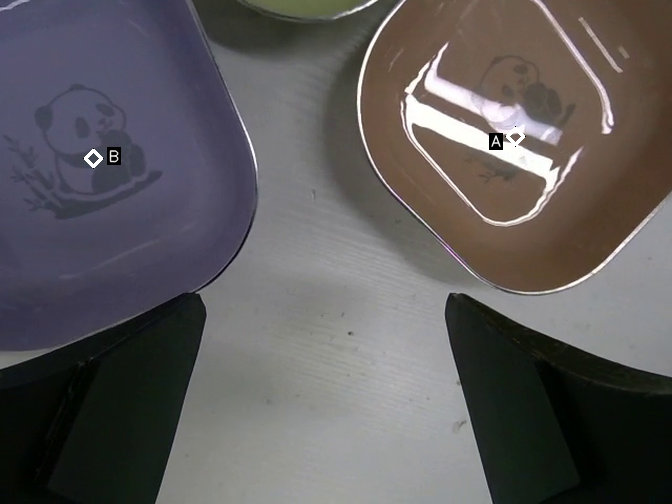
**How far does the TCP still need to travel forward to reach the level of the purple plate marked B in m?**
0.062 metres or so.

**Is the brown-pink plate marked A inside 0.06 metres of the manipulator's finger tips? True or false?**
false

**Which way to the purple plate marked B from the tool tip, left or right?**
Left, I think.

